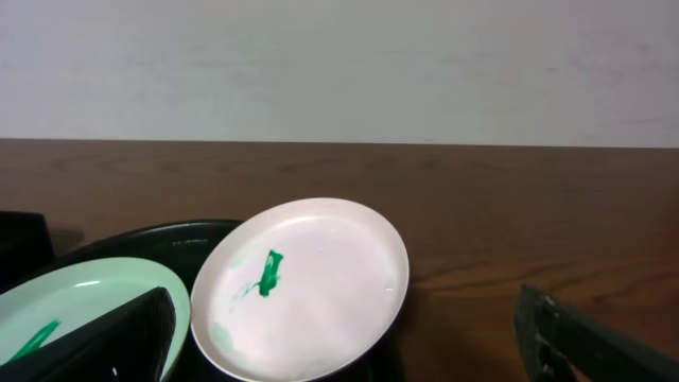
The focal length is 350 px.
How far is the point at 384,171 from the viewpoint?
1.660 ft

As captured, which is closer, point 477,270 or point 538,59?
point 477,270

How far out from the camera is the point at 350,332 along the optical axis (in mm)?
249

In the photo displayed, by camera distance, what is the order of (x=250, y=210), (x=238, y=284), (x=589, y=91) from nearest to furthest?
(x=238, y=284), (x=250, y=210), (x=589, y=91)

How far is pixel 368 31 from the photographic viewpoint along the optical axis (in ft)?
1.655

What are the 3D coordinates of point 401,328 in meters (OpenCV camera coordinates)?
(0.053, 0.113, 0.279)

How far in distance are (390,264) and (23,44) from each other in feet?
2.309

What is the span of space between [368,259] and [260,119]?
0.379m

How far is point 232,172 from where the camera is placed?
51.6cm

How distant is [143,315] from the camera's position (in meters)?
0.082

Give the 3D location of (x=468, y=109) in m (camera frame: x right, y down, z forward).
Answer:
(0.210, -0.127, 0.546)

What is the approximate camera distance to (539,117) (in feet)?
1.769

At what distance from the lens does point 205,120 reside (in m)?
0.604

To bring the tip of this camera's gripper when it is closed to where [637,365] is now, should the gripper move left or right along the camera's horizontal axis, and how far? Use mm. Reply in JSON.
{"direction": "right", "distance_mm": 51}

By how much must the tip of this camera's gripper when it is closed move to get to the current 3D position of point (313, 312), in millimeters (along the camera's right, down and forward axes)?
(-18, 62, 177)

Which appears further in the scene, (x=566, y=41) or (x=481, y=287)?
(x=566, y=41)

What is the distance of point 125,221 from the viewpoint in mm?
417

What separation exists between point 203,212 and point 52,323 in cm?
18.2

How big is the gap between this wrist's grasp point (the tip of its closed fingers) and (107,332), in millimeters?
53

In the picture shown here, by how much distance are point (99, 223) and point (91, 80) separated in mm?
319

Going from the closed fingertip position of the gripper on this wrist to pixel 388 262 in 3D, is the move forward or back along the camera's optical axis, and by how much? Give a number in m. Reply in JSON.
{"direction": "forward", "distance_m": 0.190}

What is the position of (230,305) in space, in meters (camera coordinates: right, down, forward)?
(-0.088, 0.097, 0.287)

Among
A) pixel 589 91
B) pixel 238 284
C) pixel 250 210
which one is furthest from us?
pixel 589 91

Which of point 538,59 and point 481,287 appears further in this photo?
point 538,59

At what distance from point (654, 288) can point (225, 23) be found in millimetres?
605

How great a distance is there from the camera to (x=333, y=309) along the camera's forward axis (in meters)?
0.270

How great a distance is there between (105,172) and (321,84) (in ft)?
1.194
